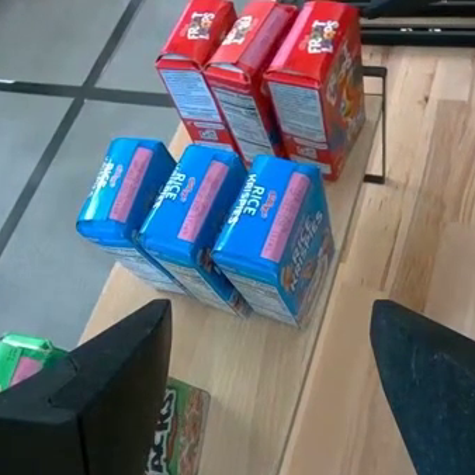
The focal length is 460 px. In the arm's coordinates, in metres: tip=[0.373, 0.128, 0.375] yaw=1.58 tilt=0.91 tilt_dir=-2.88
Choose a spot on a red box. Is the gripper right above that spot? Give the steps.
Red box: at (243, 55)
Where the gripper would land: (373, 454)
Offset right in the image ~ -0.036 m
Offset up in the image ~ 0.228 m
Image right, in the arm's axes = (cos(yaw), sin(yaw)) = (cos(1.58), sin(1.58)) = (-0.009, 1.000)
Image up, in the arm's axes = (-sin(yaw), cos(yaw)) = (-1.000, -0.009)
Move = offset right * image right + offset up * image up = -0.036 * (-0.009, 1.000) + 0.228 * (-1.000, -0.009) = (-0.228, -0.038) m
Goal = tip + move = (0.373, 0.128) + (-0.228, -0.038) = (0.145, 0.090) m
Distance to move = sqrt((-0.228)**2 + (-0.038)**2) = 0.231 m
Lined up (within 0.02 m)? 0.231 >= 0.02, so no
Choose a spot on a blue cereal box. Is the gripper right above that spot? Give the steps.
Blue cereal box: at (271, 253)
Where the gripper would land: (373, 454)
Offset right in the image ~ -0.026 m
Offset up in the image ~ 0.079 m
Image right, in the arm's axes = (cos(yaw), sin(yaw)) = (cos(1.58), sin(1.58)) = (-0.009, 1.000)
Image up, in the arm's axes = (-sin(yaw), cos(yaw)) = (-1.000, -0.009)
Move = offset right * image right + offset up * image up = -0.026 * (-0.009, 1.000) + 0.079 * (-1.000, -0.009) = (-0.079, -0.027) m
Goal = tip + move = (0.373, 0.128) + (-0.079, -0.027) = (0.294, 0.101) m
Distance to move = sqrt((-0.079)**2 + (-0.027)**2) = 0.083 m
Lined up (within 0.02 m)? 0.083 >= 0.02, so no
